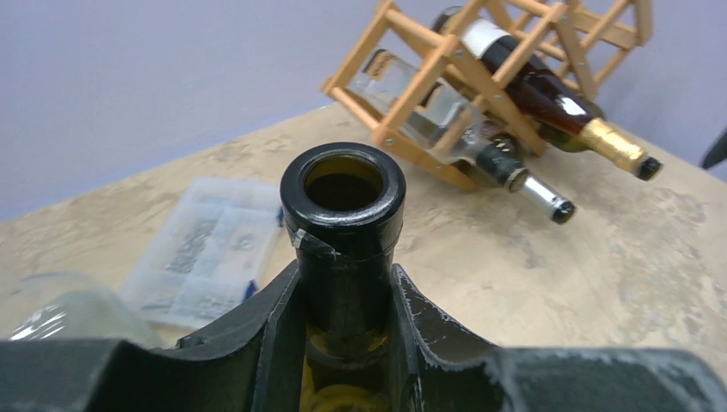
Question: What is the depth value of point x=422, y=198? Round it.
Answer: Its depth is about 54 centimetres.

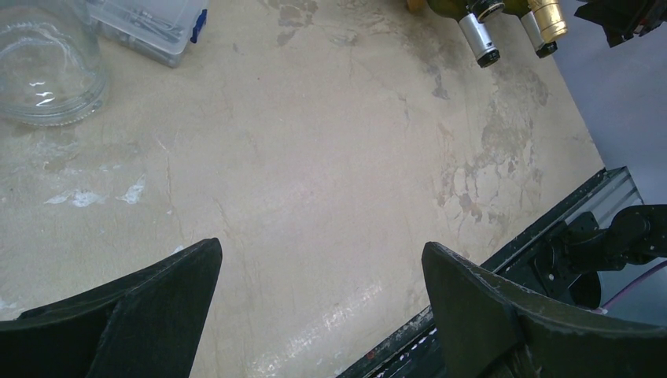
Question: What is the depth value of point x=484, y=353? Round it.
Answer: Its depth is about 9 centimetres.

